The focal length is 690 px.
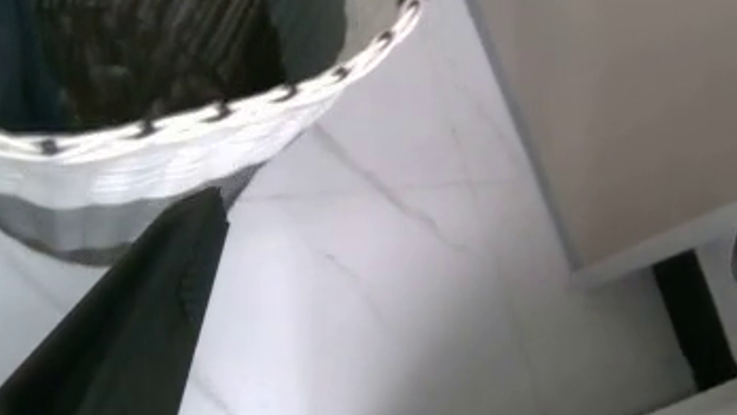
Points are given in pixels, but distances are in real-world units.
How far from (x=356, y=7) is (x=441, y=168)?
49.1 centimetres

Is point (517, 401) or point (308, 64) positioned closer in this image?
point (308, 64)

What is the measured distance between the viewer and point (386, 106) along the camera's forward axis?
3.380ft

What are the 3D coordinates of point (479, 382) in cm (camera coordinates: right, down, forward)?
(15.6, 24.4, 93.9)

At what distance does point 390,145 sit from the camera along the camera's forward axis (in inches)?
39.74

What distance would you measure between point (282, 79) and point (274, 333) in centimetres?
29.6

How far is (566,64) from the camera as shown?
1.09 meters

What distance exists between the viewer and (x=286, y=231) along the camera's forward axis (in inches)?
34.48

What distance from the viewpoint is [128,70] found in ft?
2.73

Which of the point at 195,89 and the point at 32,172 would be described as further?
the point at 195,89

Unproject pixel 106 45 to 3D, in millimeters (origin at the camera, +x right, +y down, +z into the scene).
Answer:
(-301, -188, 829)

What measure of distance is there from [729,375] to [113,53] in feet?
3.47

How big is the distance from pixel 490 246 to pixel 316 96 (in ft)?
2.24

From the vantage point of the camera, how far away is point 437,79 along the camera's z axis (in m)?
1.10

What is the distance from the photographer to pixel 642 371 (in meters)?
1.11

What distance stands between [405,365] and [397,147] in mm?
321

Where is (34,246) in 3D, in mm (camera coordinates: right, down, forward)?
(-322, 38, 694)

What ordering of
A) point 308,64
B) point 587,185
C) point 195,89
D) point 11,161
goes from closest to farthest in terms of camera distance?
point 11,161 → point 308,64 → point 195,89 → point 587,185

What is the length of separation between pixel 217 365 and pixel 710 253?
0.82 metres

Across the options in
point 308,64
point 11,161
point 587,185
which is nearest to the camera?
point 11,161

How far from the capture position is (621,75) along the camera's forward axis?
40.00 inches

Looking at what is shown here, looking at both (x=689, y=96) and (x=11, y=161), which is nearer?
(x=11, y=161)

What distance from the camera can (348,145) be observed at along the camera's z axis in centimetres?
97.2
